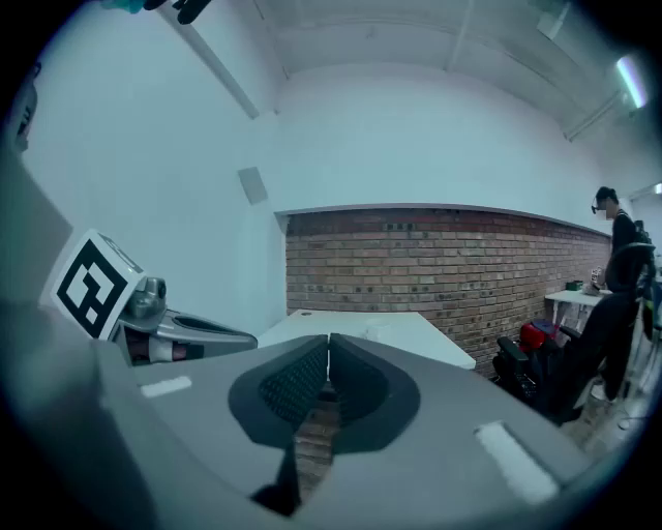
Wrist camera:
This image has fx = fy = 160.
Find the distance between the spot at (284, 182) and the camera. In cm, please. 96.2 cm
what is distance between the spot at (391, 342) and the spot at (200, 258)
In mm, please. 916 mm
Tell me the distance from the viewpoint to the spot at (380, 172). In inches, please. 33.8 in
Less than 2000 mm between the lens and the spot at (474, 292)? yes
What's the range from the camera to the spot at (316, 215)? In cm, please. 108.5 cm
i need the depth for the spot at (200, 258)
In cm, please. 60.5 cm
